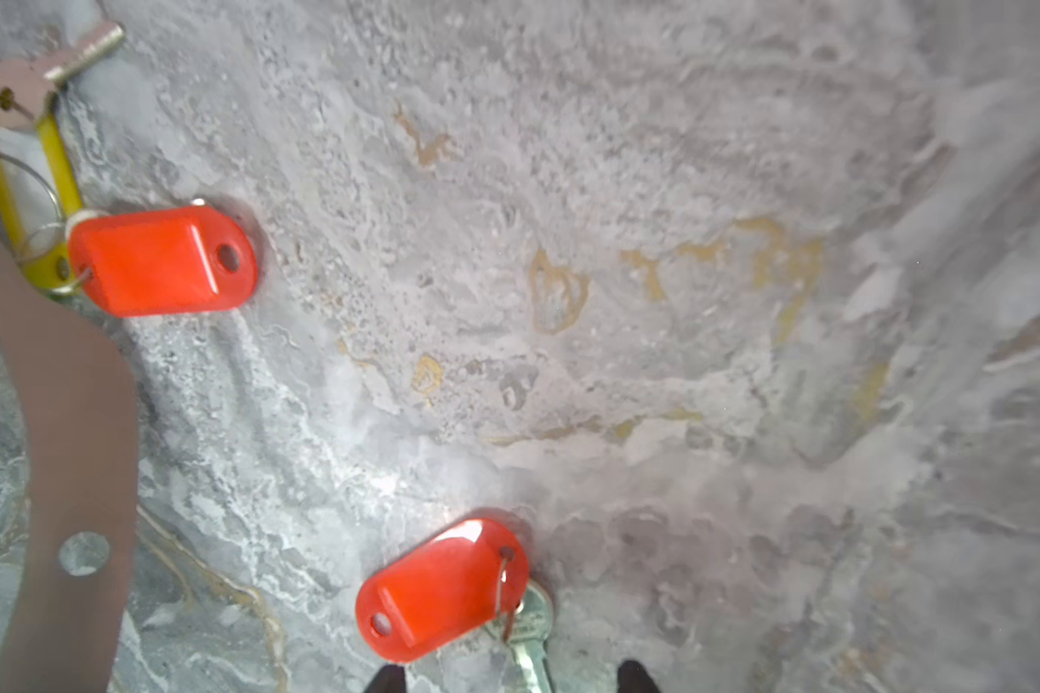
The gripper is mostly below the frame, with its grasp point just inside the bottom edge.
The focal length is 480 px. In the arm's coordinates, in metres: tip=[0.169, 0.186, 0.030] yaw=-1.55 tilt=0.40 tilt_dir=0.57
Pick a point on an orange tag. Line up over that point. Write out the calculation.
Orange tag: pixel (458, 582)
Going straight down, the gripper lands at: (521, 627)
Offset right in the image ≈ -0.015 m
Offset up in the image ≈ 0.011 m
Image right, in the arm's axes = (cos(yaw), sin(yaw)) = (cos(-1.55), sin(-1.55)) = (0.021, -1.000)
Image up, in the arm's axes = (-sin(yaw), cos(yaw)) = (1.000, 0.021)
Move = offset right * image right + offset up * image up = -0.015 * (0.021, -1.000) + 0.011 * (1.000, 0.021) = (0.011, 0.015) m
New position = tip + move = (0.169, 0.186) + (0.011, 0.015) = (0.180, 0.201) m
Length of the move = sqrt(0.011^2 + 0.015^2) = 0.019 m
Lined up already (within 0.02 m)? 0.019 < 0.02, so yes
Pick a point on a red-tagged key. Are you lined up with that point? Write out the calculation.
Red-tagged key: pixel (168, 262)
Going straight down, the gripper lands at: (521, 627)
Offset right in the image ≈ -0.084 m
Offset up in the image ≈ 0.081 m
Image right, in the arm's axes = (cos(yaw), sin(yaw)) = (cos(-1.55), sin(-1.55)) = (0.021, -1.000)
Image up, in the arm's axes = (-sin(yaw), cos(yaw)) = (1.000, 0.021)
Move = offset right * image right + offset up * image up = -0.084 * (0.021, -1.000) + 0.081 * (1.000, 0.021) = (0.079, 0.086) m
New position = tip + move = (0.169, 0.186) + (0.079, 0.086) = (0.248, 0.272) m
Length of the move = sqrt(0.079^2 + 0.086^2) = 0.117 m
Lined up (within 0.02 m)? 0.117 >= 0.02, so no
